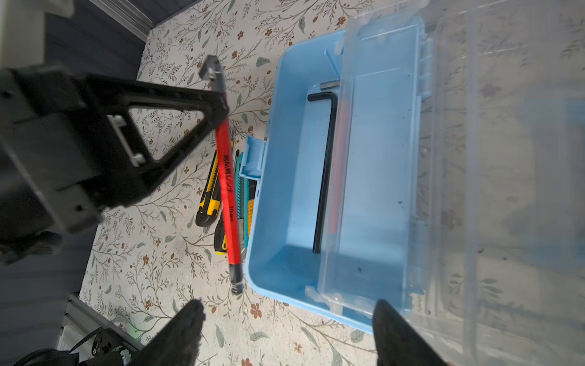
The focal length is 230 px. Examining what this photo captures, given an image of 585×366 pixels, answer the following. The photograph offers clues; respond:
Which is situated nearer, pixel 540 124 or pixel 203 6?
pixel 540 124

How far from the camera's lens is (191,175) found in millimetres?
428

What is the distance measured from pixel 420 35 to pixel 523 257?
0.647 feet

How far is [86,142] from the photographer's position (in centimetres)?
10.2

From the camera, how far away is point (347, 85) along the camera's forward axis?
0.703ft

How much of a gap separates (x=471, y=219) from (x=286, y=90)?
238 mm

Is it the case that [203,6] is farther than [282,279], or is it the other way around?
[203,6]

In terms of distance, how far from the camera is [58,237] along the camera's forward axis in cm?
13.2

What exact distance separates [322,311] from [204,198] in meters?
0.265

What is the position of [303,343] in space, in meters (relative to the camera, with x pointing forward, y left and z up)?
(0.265, -0.012, -0.175)

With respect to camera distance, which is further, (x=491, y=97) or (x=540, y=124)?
(x=491, y=97)

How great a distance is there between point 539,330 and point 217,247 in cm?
33.6

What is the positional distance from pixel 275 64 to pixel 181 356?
39.1 cm

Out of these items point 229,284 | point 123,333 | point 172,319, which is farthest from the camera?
point 123,333

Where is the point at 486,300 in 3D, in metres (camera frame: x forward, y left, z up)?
(0.198, -0.166, -0.095)

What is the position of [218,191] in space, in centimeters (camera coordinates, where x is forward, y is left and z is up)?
(36.6, 12.1, -1.3)

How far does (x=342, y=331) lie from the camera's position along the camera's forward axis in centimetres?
24.7

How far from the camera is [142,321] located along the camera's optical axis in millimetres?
410

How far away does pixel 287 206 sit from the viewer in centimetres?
30.0

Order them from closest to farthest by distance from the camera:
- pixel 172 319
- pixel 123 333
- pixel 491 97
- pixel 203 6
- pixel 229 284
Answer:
pixel 172 319 < pixel 491 97 < pixel 229 284 < pixel 123 333 < pixel 203 6

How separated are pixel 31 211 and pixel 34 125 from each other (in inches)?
1.76

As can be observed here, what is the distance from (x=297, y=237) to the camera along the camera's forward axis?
0.293 metres

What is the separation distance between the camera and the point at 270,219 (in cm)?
26.9
